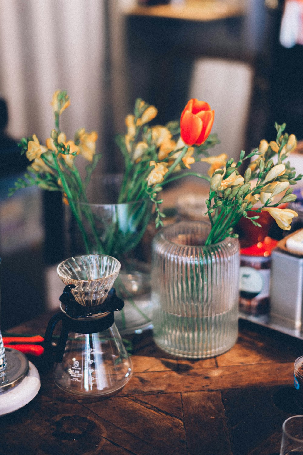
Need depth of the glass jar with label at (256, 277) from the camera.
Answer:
48.2 in or so.
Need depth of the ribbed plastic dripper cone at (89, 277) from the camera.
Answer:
44.3 in or so.
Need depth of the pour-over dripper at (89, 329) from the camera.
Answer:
41.7 in or so.
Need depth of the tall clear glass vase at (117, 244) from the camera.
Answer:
48.2 in or so.
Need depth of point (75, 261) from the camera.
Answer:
44.1 in or so.
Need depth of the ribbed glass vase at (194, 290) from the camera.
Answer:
45.1 in or so.
